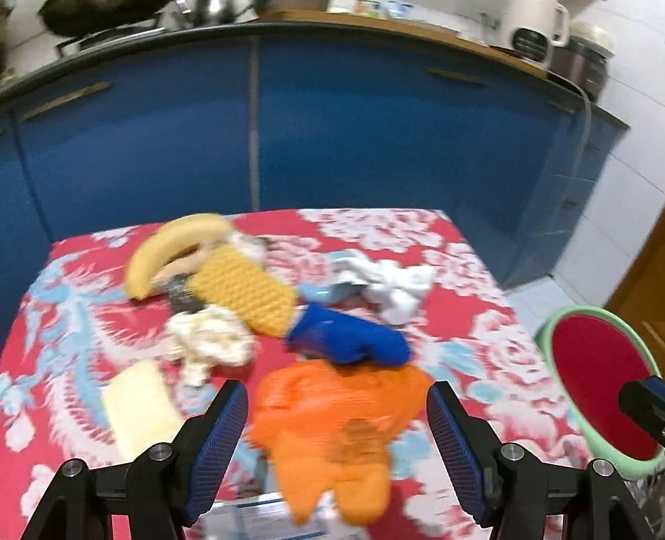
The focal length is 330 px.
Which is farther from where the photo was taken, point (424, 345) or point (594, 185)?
point (594, 185)

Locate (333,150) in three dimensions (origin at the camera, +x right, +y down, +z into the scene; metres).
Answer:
(0.001, -0.208, 0.547)

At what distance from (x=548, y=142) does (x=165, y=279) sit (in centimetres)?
93.2

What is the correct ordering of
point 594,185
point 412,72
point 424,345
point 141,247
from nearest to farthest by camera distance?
point 424,345
point 141,247
point 412,72
point 594,185

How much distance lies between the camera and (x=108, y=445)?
0.176m

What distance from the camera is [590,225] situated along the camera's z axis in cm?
102.7

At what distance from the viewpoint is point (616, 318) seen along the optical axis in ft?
1.112

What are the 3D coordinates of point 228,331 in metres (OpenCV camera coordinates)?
(-0.074, 0.043, 0.224)

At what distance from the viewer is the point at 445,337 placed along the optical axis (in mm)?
282

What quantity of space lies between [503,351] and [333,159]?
1.390 ft

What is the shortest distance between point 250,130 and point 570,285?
138.9 cm

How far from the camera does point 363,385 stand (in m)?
0.211

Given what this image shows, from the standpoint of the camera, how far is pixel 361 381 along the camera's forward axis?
21.4cm

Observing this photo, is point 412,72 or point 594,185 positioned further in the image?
point 594,185

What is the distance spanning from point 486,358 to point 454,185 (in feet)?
1.744

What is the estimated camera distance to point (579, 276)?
1124 millimetres

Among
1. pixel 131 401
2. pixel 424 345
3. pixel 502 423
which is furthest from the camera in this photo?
pixel 424 345

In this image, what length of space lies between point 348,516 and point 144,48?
539 millimetres

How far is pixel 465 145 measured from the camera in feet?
2.085

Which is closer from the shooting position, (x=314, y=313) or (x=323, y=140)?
(x=314, y=313)

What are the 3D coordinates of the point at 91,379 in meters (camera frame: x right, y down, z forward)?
(-0.207, 0.087, 0.215)

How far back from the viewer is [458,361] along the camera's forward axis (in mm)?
263

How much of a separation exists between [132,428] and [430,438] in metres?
0.210
